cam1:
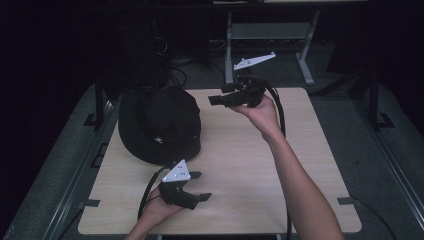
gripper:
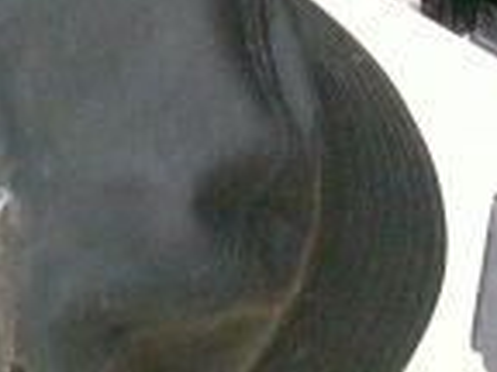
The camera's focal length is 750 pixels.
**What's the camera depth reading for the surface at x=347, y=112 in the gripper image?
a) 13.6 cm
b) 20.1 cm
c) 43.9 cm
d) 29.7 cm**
d

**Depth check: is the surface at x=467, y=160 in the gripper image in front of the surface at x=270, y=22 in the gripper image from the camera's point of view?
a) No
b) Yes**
a

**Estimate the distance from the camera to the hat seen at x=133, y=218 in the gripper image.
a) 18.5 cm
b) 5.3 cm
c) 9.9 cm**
a

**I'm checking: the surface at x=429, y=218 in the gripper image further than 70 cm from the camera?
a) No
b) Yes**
a

